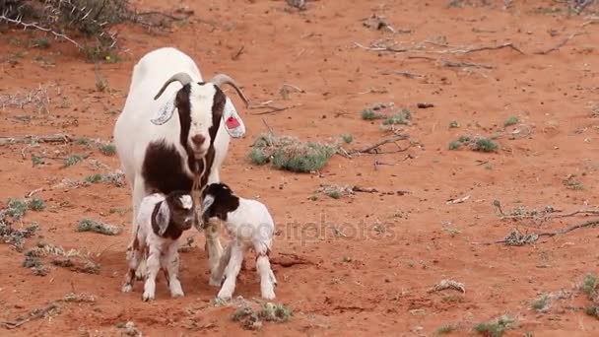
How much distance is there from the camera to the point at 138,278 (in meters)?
7.43

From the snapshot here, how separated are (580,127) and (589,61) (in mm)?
3007

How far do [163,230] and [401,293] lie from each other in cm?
161

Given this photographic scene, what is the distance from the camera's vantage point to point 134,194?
300 inches

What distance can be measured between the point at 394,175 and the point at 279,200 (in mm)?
1444

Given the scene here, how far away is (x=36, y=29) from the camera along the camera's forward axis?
1509 cm

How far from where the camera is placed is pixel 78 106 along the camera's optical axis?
500 inches

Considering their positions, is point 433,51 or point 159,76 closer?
point 159,76

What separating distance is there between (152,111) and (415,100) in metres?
6.17

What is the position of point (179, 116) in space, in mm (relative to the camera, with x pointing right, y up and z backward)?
(-792, 342, -7102)

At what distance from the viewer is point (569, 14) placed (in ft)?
55.8

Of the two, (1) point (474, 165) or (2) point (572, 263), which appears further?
(1) point (474, 165)

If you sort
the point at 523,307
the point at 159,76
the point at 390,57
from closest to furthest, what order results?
1. the point at 523,307
2. the point at 159,76
3. the point at 390,57

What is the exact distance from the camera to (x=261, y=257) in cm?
697

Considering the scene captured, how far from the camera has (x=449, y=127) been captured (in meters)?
12.1

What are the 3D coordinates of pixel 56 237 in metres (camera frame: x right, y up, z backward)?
(-1.88, -0.54, -8.32)

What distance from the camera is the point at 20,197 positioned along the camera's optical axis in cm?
946

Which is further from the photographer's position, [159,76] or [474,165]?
[474,165]

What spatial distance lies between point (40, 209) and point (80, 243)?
106cm

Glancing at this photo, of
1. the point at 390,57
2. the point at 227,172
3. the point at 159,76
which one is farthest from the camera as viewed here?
the point at 390,57

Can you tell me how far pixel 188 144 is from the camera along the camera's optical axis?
702cm

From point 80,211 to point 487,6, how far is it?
10.2m

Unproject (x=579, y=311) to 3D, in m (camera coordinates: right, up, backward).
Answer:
(1.69, -0.86, -6.47)
